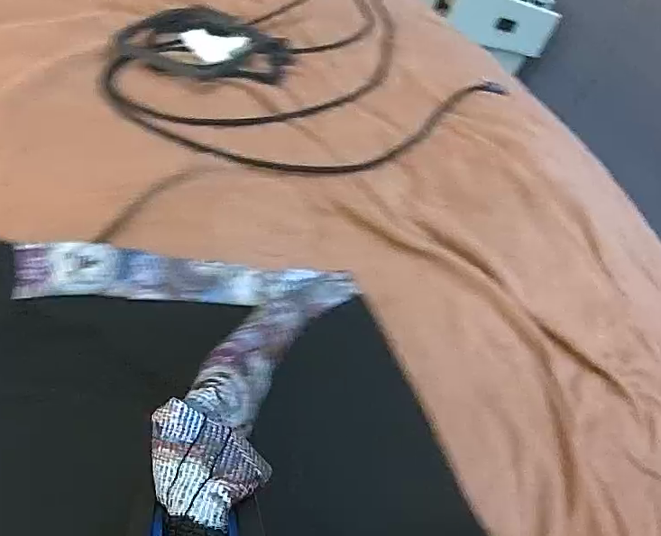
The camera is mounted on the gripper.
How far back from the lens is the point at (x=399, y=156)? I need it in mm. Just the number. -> 360
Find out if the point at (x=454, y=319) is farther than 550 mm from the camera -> No.
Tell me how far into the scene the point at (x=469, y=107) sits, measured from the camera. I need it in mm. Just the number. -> 414
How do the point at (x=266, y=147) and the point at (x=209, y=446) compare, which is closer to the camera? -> point at (x=209, y=446)
